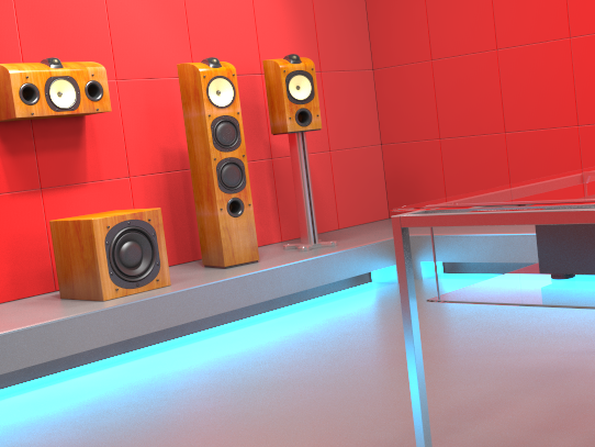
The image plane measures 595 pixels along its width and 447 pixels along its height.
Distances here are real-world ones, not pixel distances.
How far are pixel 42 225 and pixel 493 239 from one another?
7.36ft

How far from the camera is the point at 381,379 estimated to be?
336 centimetres

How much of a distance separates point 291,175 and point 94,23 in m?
1.52

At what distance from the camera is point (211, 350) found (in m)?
4.21

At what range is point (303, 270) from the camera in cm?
489

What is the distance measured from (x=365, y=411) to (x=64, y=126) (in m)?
2.54

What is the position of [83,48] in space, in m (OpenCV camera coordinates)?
(-1.05, -0.87, 4.97)

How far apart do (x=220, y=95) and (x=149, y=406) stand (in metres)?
1.97

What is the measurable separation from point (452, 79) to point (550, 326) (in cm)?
256

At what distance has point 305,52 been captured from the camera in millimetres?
6041

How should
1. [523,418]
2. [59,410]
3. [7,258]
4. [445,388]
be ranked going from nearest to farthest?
[523,418] → [445,388] → [59,410] → [7,258]

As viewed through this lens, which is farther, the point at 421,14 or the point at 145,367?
the point at 421,14

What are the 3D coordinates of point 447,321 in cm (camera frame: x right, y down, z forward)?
(65, 42, 419)

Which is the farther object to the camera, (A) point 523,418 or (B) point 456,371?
(B) point 456,371

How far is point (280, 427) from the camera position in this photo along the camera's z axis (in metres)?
2.96

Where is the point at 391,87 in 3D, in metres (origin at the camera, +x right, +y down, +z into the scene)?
(0.62, -0.90, 6.38)

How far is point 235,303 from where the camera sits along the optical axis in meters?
4.58

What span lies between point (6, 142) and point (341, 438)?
261 cm

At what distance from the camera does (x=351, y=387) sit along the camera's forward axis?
331 centimetres

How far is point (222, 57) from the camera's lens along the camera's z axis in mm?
5582

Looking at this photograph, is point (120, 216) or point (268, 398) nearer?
point (268, 398)

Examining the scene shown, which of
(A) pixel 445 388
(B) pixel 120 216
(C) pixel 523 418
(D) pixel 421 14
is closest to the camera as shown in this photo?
(C) pixel 523 418

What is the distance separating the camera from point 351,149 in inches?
249
